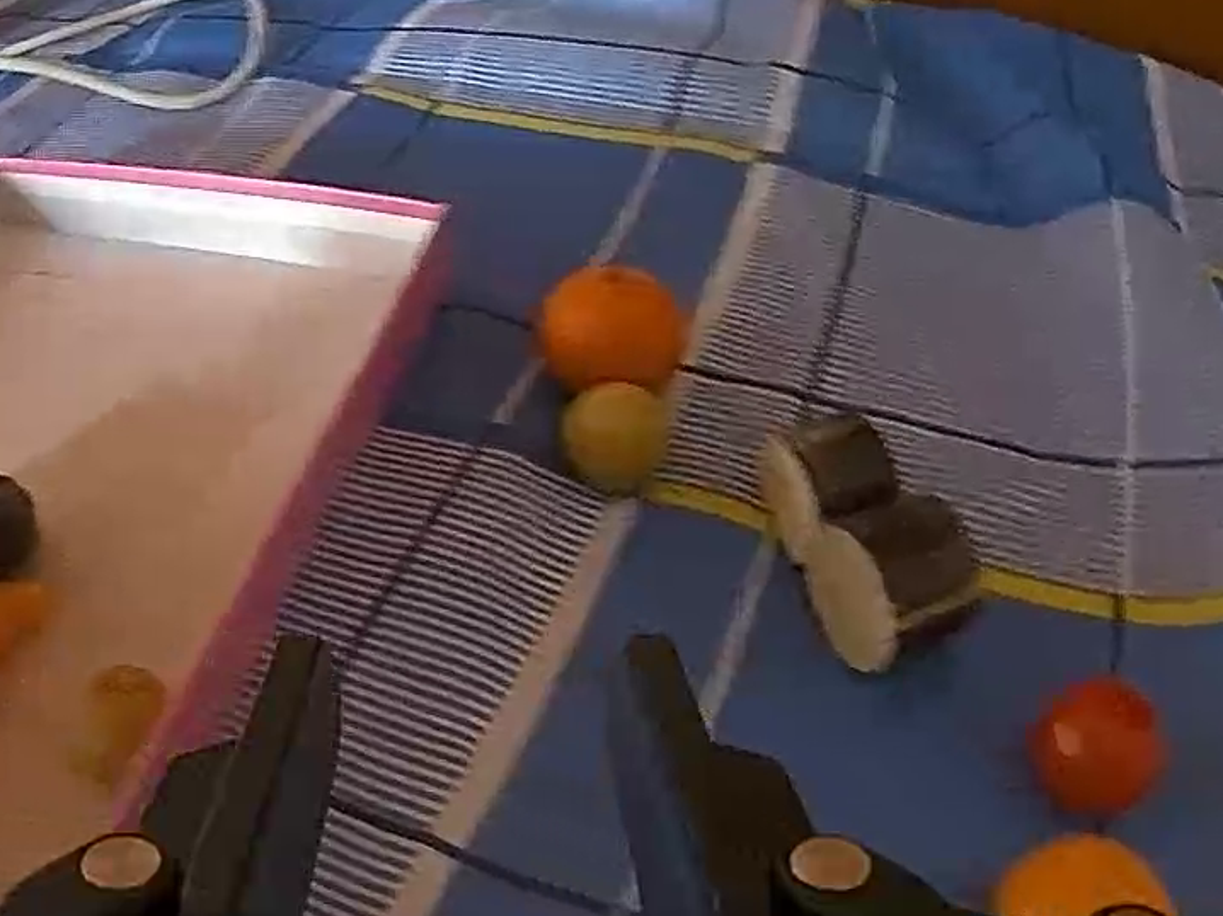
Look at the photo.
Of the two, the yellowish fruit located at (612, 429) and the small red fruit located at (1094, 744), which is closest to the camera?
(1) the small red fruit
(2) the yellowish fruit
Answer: 1
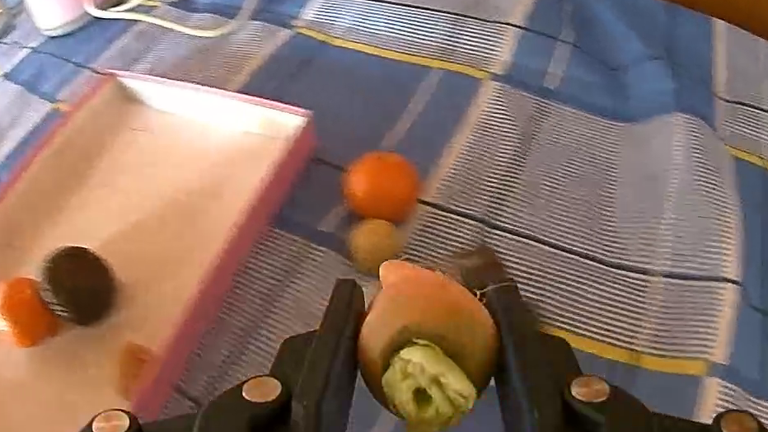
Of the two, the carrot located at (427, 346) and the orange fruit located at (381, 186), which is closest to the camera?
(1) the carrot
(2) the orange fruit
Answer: 1
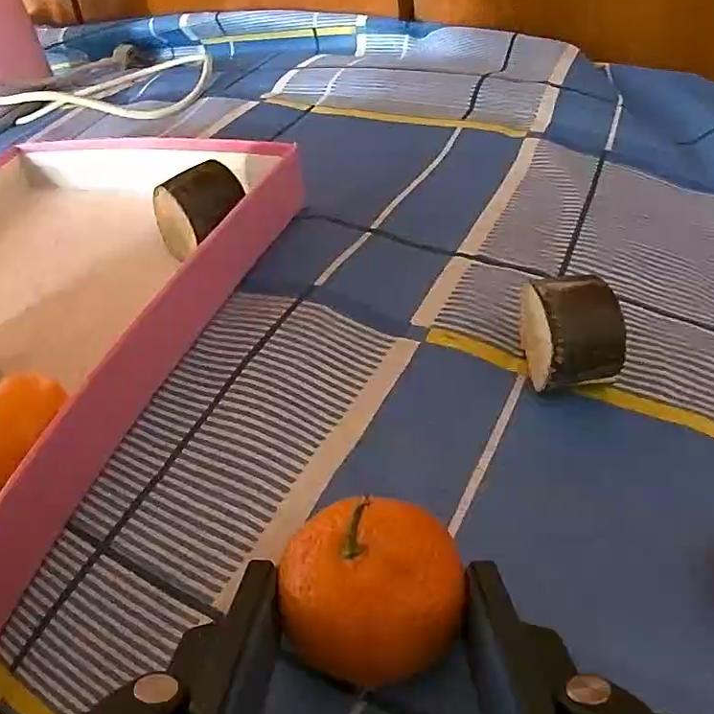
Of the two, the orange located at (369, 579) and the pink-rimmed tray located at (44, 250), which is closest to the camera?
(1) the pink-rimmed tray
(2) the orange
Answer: 2
